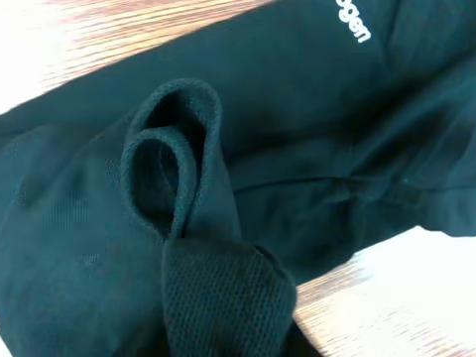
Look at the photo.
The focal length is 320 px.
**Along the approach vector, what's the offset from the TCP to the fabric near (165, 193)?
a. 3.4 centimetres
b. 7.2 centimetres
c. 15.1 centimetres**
a. 3.4 centimetres

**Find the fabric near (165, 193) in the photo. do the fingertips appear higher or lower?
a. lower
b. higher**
a. lower

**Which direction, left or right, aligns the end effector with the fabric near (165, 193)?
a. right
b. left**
b. left

